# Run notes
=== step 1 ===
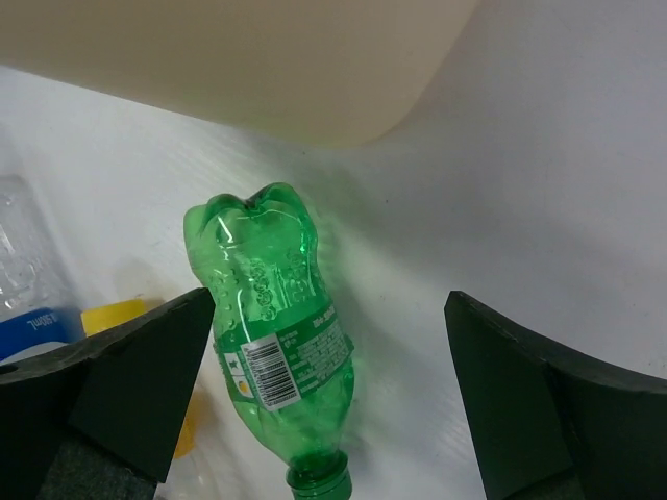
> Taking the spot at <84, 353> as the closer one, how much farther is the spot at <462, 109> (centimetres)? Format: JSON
{"estimate_cm": 11.6}
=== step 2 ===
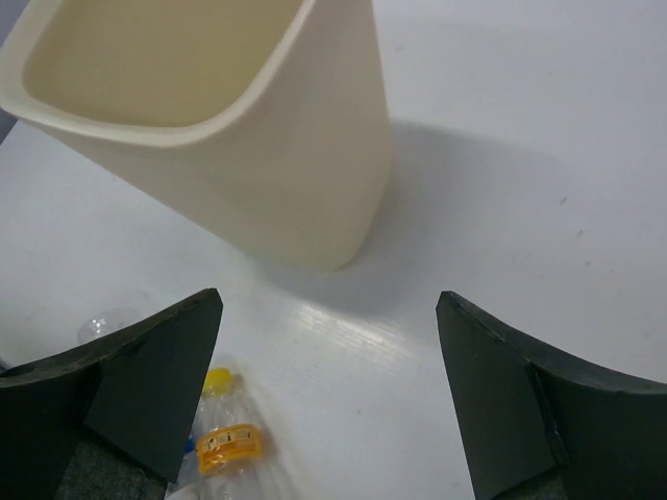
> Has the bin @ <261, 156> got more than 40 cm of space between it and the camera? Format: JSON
{"estimate": false}
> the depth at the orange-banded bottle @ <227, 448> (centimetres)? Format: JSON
{"estimate_cm": 34.8}
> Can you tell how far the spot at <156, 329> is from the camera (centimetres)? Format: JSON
{"estimate_cm": 10.3}
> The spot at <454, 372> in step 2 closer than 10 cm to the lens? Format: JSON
{"estimate": false}
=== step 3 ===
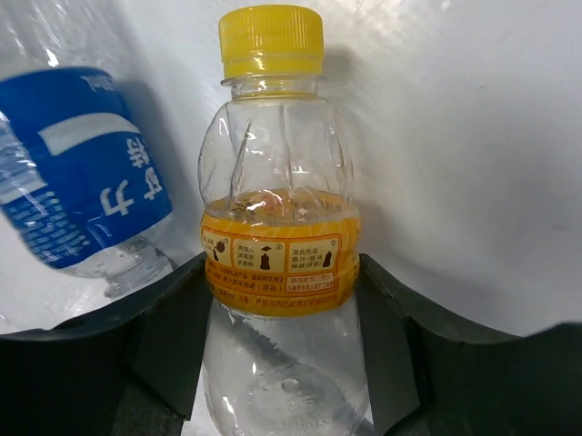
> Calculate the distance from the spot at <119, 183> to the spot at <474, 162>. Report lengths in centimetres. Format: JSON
{"estimate_cm": 14.0}
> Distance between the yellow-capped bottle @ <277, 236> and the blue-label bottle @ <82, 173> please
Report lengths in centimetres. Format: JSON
{"estimate_cm": 8.6}
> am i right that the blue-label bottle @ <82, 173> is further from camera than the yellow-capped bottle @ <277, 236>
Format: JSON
{"estimate": true}
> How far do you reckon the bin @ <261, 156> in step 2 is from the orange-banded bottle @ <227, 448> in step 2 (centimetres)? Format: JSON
{"estimate_cm": 25.9}
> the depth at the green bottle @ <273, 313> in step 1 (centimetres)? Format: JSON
{"estimate_cm": 17.3}
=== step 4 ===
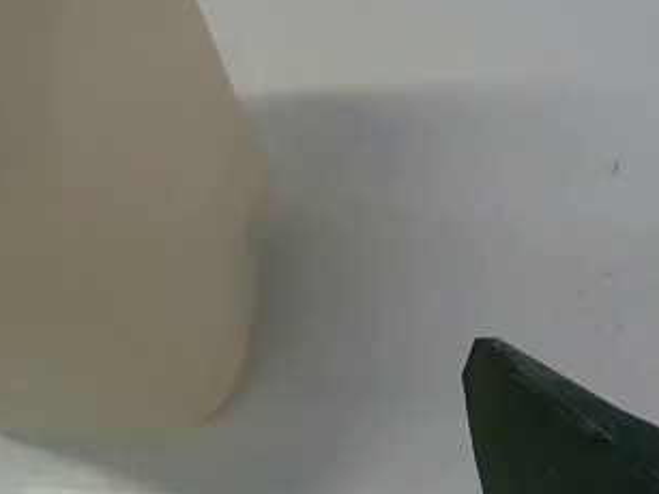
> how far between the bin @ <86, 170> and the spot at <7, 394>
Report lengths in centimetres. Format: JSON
{"estimate_cm": 12.5}
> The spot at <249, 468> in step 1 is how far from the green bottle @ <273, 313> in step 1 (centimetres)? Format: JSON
{"estimate_cm": 13.6}
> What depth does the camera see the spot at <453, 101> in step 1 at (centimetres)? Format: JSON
{"estimate_cm": 20.3}
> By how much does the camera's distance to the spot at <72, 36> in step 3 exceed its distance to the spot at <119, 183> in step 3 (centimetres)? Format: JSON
{"estimate_cm": 2.7}
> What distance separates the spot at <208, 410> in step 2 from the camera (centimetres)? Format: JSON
{"estimate_cm": 39.6}
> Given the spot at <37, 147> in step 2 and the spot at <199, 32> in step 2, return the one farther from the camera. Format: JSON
{"estimate": "spot at <37, 147> in step 2"}
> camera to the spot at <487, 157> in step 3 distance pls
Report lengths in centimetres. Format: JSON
{"estimate_cm": 13.5}
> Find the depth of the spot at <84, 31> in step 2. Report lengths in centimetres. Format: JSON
{"estimate_cm": 28.9}
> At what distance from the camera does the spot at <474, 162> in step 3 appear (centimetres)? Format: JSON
{"estimate_cm": 13.7}
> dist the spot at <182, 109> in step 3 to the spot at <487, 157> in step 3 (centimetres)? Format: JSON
{"estimate_cm": 13.4}
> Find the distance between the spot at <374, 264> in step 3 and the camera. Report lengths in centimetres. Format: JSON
{"estimate_cm": 12.8}
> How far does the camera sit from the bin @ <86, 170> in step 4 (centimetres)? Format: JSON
{"estimate_cm": 25.2}
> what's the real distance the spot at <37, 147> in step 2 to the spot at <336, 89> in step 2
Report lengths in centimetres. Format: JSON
{"estimate_cm": 59.9}
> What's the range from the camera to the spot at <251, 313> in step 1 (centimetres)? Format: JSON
{"estimate_cm": 17.2}
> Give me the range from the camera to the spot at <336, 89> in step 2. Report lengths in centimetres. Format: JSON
{"estimate_cm": 26.5}
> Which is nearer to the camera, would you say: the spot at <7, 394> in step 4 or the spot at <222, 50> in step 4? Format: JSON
{"estimate": "spot at <7, 394> in step 4"}
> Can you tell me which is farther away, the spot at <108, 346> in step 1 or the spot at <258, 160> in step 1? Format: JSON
{"estimate": "spot at <258, 160> in step 1"}
